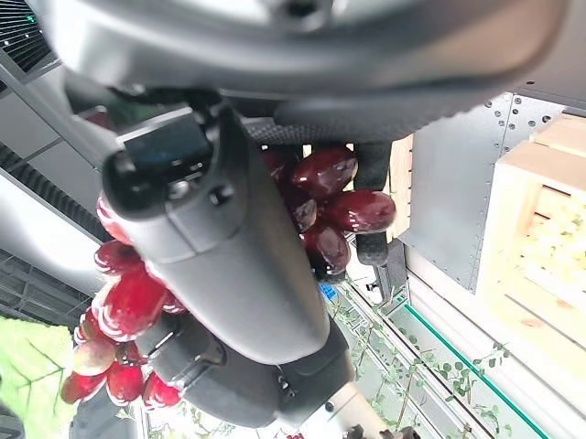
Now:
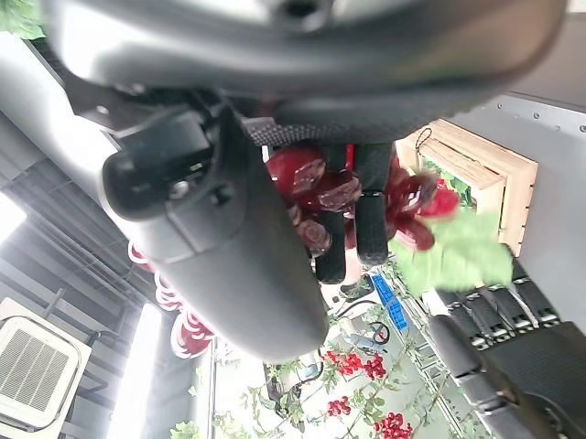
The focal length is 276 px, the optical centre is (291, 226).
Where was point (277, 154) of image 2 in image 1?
moved
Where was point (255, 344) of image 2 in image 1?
on the gripper
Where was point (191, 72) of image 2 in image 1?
on the gripper
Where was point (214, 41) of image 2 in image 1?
on the gripper
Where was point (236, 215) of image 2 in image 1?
on the gripper
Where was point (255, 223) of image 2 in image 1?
on the gripper
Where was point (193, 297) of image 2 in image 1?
on the gripper
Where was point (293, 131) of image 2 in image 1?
on the gripper
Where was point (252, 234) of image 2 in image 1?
on the gripper
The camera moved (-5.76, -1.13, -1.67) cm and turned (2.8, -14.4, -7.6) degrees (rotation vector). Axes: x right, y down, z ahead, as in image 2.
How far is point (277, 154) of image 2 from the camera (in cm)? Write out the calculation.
Same point in image 1: it moved, so can't triangulate
Depth ≈ 9.7 cm
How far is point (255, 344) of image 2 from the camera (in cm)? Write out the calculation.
Same point in image 1: it moves with the camera, so can't triangulate
Depth ≈ 7.5 cm
